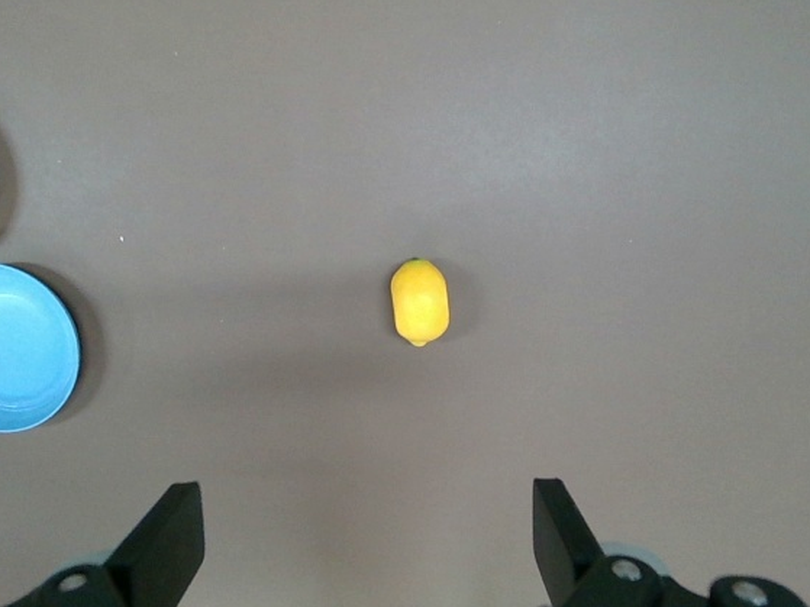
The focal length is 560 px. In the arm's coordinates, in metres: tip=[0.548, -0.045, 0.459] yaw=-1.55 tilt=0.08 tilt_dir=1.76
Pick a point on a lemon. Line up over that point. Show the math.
Lemon: pixel (419, 303)
Going straight down, the gripper lands at: (420, 295)
Offset right in the image ≈ 0.000 m
Offset up in the image ≈ -0.008 m
Image right, in the arm's axes = (cos(yaw), sin(yaw)) = (cos(-1.55), sin(-1.55)) = (0.021, -1.000)
Image up, in the arm's axes = (-sin(yaw), cos(yaw)) = (1.000, 0.021)
Move = offset right * image right + offset up * image up = 0.000 * (0.021, -1.000) + (-0.008) * (1.000, 0.021) = (-0.008, 0.000) m
Goal = tip + move = (0.548, -0.045) + (-0.008, 0.000) = (0.540, -0.045) m
Length of the move = sqrt((-0.008)^2 + 0.000^2) = 0.008 m
Lined up already (within 0.02 m)? 0.008 < 0.02, so yes
